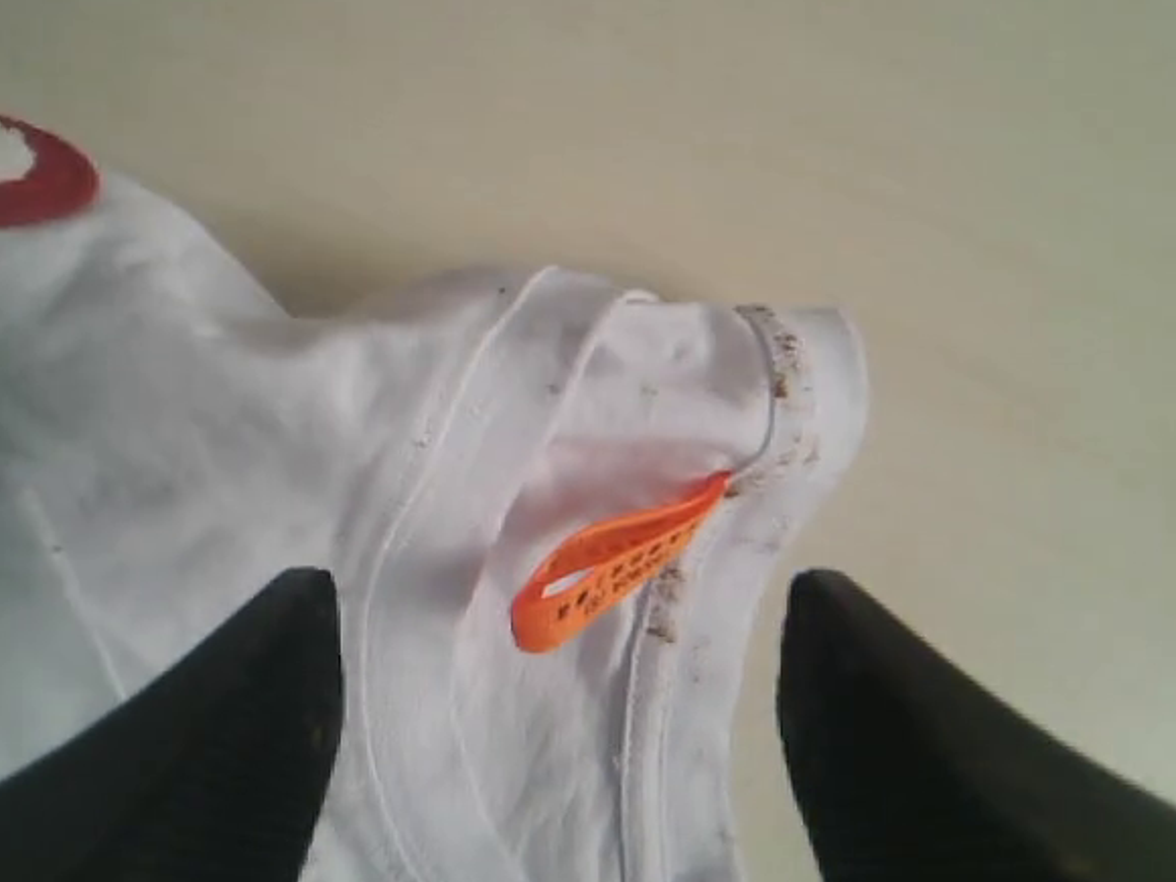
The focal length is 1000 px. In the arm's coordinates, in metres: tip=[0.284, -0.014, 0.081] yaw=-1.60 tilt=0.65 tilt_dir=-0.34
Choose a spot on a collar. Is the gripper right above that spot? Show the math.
Collar: pixel (430, 426)
Going straight down, the gripper lands at: (452, 634)
Offset right in the image ≈ -0.011 m
Offset up in the image ≈ 0.036 m
Image right, in the arm's axes = (cos(yaw), sin(yaw)) = (cos(-1.60), sin(-1.60)) = (-0.029, -1.000)
Image up, in the arm's axes = (-sin(yaw), cos(yaw)) = (1.000, -0.029)
Move = offset right × image right + offset up × image up = -0.011 × (-0.029, -1.000) + 0.036 × (1.000, -0.029) = (0.036, 0.010) m
Goal = tip + move = (0.284, -0.014) + (0.036, 0.010) = (0.320, -0.004) m
Length of the move = √(0.036² + 0.010²) = 0.037 m
Lined up (within 0.02 m)? 0.037 ≥ 0.02, so no
